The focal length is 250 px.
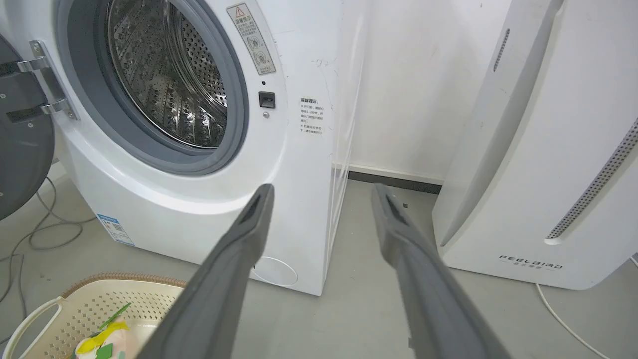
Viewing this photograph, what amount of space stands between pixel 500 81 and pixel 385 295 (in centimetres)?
54.2

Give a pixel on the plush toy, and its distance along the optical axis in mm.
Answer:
[107, 341], 388 mm

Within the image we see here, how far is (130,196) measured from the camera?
0.527m

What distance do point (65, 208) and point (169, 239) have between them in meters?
0.591

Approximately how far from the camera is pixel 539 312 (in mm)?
583

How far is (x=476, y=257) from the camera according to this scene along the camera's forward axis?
622mm

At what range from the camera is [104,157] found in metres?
0.504

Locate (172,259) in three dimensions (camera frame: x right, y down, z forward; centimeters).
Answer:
(-40.8, 22.6, 67.8)

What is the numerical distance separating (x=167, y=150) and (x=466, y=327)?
579 millimetres

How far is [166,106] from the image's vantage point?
2.207 ft

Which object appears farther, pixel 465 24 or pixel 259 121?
pixel 465 24

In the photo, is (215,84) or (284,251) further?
(215,84)

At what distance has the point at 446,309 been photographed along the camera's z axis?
6.1 centimetres

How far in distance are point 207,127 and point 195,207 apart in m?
0.309

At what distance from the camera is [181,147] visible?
532 mm

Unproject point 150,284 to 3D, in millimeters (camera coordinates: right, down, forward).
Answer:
(-334, 211, 477)

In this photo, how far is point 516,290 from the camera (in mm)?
633

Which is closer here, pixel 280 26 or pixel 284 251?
pixel 280 26
